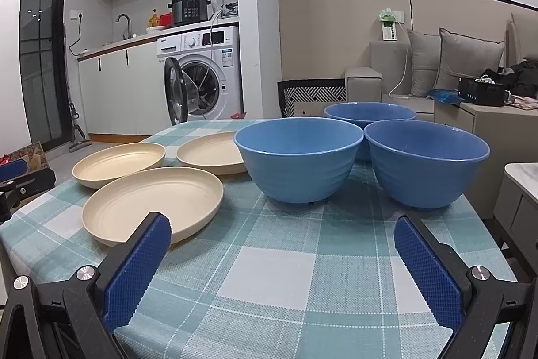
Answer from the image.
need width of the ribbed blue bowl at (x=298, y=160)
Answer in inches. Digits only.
5.0
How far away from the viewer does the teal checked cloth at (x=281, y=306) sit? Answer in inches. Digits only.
7.4
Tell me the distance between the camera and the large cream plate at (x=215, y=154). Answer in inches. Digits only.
20.9
